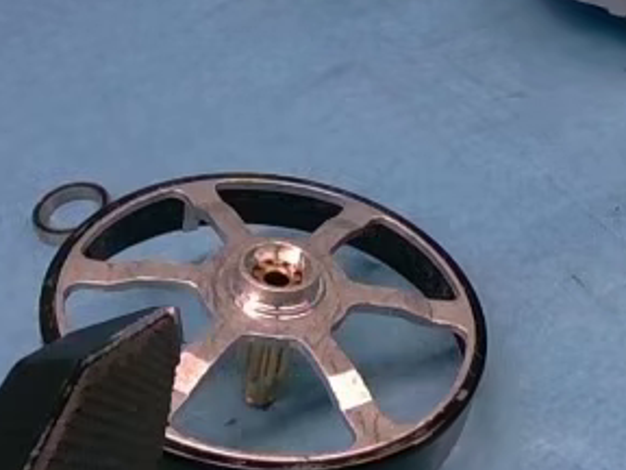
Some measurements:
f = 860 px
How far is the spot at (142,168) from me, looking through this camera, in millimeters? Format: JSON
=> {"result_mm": 225}
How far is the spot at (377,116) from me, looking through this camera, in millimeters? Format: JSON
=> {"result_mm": 231}
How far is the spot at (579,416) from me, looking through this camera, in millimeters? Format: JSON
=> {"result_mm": 164}
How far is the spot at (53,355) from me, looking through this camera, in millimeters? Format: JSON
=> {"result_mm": 87}
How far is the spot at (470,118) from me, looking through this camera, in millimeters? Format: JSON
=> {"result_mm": 227}
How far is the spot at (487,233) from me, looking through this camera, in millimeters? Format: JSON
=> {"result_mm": 197}
